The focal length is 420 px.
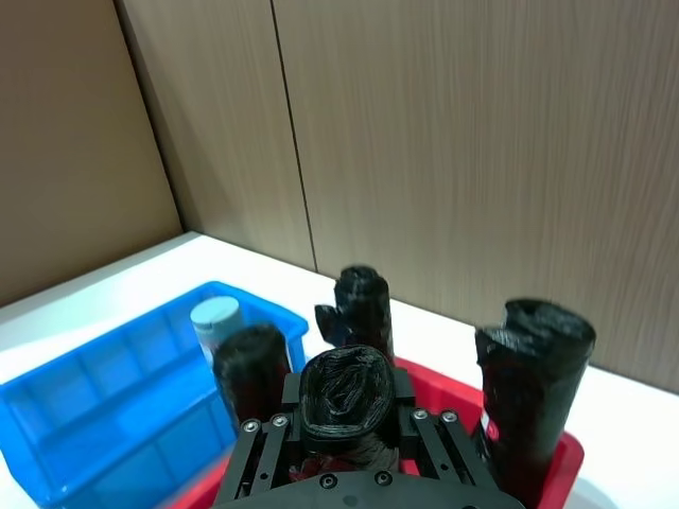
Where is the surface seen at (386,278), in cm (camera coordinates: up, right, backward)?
(-3.1, 6.5, -55.4)

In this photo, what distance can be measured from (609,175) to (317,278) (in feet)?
1.34

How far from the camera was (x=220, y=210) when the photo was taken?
2.567ft

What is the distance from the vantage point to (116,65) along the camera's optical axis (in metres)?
0.75

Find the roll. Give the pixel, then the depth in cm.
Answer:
(342, 396), 14.5 cm

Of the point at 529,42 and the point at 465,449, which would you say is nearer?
the point at 465,449

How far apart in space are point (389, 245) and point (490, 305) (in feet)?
0.46

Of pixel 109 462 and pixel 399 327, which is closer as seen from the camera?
pixel 109 462

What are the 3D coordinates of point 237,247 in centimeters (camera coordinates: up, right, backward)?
(1.4, -19.0, -78.8)

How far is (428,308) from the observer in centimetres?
52.5

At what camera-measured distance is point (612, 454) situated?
1.062 feet

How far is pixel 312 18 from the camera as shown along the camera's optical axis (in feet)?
1.54

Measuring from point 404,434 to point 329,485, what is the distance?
0.134 feet

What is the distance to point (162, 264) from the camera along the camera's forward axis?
76.5cm

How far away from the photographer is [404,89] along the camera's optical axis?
427 millimetres

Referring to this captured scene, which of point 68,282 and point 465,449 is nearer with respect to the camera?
point 465,449

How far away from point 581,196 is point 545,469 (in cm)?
22.4

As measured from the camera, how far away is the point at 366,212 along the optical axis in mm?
531
